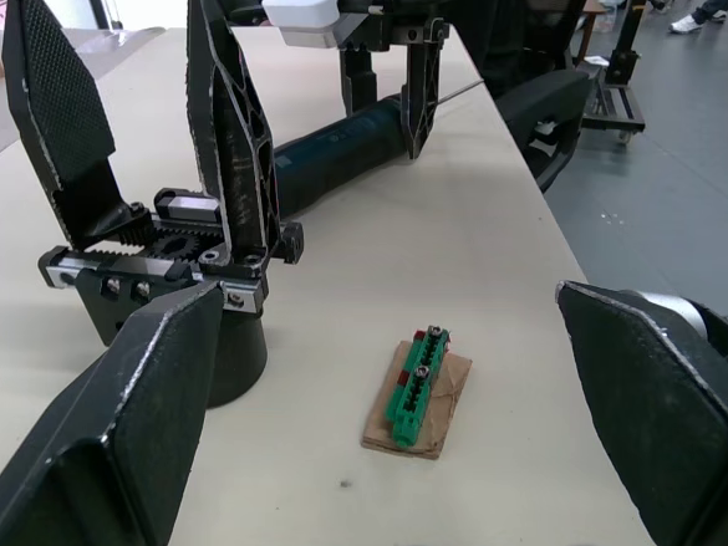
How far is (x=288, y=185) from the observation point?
264mm

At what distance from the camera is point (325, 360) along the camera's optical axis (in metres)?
0.201

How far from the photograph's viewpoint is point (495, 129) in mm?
377

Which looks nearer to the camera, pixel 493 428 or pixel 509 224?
pixel 493 428

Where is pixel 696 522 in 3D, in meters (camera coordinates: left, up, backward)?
(-0.044, -0.033, -0.065)

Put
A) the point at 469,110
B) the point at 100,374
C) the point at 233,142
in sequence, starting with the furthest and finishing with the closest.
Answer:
the point at 469,110
the point at 233,142
the point at 100,374

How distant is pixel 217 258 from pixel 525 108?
31.80 inches

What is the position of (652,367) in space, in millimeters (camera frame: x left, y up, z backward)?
(-42, -14, -71)

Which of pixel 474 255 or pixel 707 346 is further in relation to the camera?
pixel 474 255

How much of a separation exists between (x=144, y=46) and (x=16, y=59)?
1.784 ft

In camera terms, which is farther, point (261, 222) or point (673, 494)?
point (261, 222)

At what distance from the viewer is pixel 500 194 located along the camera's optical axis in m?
0.300

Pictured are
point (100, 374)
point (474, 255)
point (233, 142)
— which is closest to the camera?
point (100, 374)

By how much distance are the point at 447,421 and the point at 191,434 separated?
0.385 ft

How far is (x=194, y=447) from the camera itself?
0.260 ft

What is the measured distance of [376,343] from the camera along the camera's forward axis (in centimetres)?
20.7

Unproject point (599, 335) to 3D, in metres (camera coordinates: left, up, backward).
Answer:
(-0.041, -0.011, -0.085)

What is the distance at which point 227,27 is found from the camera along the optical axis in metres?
0.126

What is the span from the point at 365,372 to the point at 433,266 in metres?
0.075

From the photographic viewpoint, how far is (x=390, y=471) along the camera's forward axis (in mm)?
163

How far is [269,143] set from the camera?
144 millimetres

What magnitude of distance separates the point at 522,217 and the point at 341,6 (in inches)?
5.85
